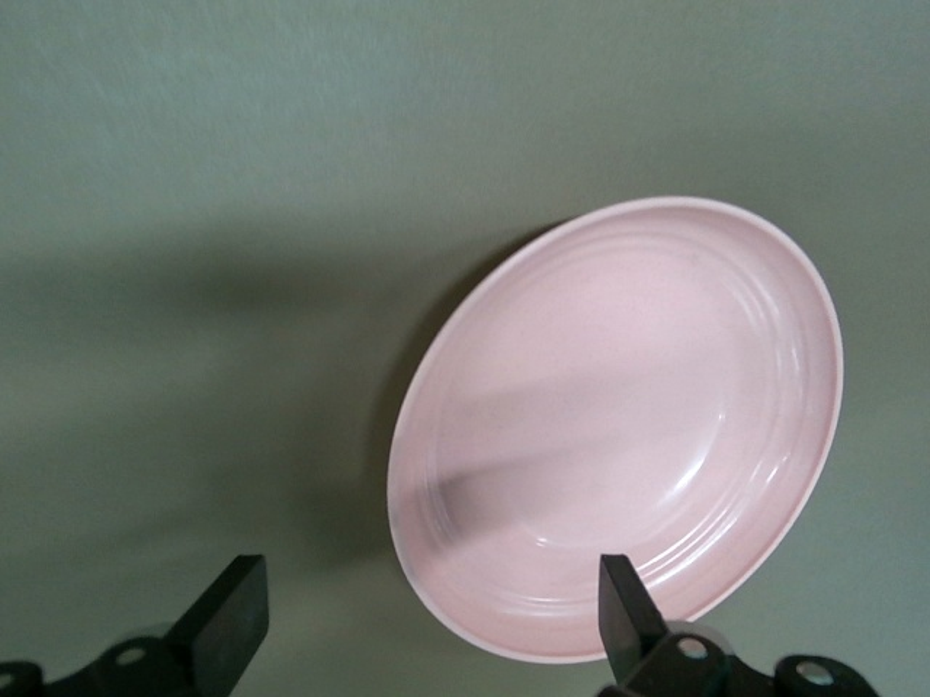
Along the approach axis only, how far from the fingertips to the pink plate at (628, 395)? 7.4 cm
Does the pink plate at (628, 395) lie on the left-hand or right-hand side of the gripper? right
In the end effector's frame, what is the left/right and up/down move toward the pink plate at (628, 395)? 7.6 cm right, 3.9 cm up
